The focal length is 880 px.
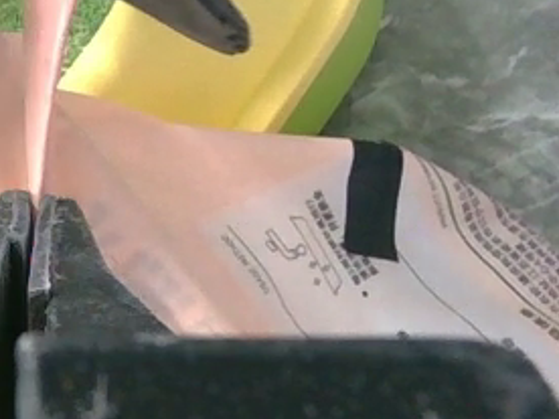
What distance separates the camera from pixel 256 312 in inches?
9.10

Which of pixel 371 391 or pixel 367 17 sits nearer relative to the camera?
pixel 371 391

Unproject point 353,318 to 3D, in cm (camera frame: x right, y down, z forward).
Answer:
(1.8, 2.9, 25.6)

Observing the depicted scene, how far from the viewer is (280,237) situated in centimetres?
25.5

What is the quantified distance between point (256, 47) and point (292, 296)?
9.0 centimetres

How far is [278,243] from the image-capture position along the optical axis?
253mm

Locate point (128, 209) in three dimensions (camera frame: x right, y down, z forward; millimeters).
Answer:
(-37, 0, 216)

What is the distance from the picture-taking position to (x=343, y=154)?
279 mm

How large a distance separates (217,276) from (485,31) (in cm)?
19.0

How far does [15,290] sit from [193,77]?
0.18m

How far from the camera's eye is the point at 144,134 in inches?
9.44

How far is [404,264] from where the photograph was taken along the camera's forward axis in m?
0.27

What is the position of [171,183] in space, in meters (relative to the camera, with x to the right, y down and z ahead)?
(-0.030, -0.007, 0.238)

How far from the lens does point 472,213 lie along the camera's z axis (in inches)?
11.72

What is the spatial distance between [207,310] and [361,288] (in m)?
0.06

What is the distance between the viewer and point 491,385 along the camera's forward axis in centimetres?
3.8

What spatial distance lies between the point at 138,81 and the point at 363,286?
0.09 meters

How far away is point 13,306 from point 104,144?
0.12 metres

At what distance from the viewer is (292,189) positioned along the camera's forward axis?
265mm
